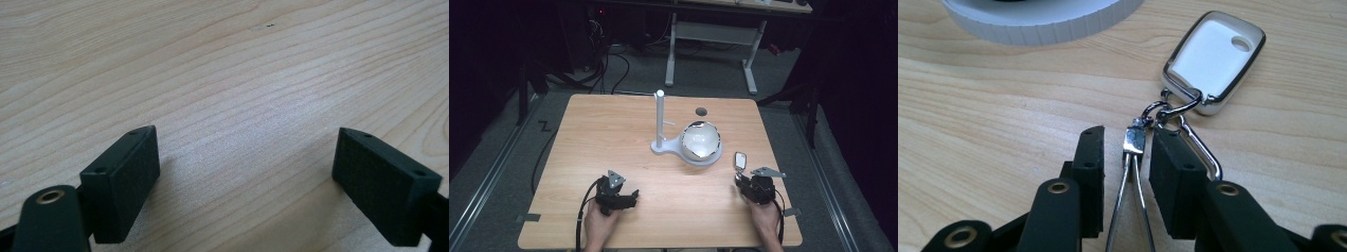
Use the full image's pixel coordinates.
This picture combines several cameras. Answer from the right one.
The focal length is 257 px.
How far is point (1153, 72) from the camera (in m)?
0.153
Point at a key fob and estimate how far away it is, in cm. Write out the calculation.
Pixel: (1214, 56)
Endpoints: (1182, 40), (1241, 78)
Size in the image = sqrt((1241 - 1182)^2 + (78 - 40)^2) = 70 px
True size ≈ 3.8 cm
Depth = focal length * true size / size in the image = 257 * 3.8 / 70 = 14.0 cm
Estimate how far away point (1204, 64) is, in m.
0.136
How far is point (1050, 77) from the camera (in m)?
0.155
